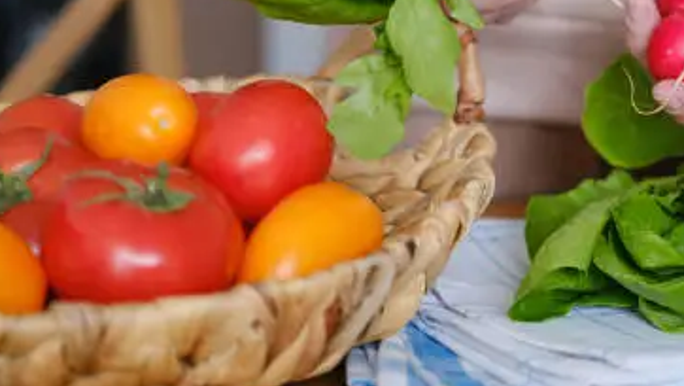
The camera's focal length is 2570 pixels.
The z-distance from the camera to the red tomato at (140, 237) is 108.1 cm.
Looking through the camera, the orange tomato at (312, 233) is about 111.5 cm away.
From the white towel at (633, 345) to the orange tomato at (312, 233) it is 16.3 cm.
